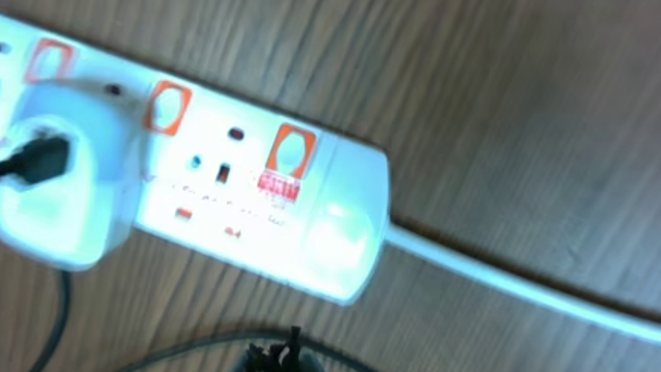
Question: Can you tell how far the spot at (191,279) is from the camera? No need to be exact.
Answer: Close to 0.24 meters.

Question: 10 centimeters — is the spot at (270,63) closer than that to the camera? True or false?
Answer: false

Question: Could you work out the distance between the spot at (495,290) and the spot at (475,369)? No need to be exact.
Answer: I get 0.04 meters.

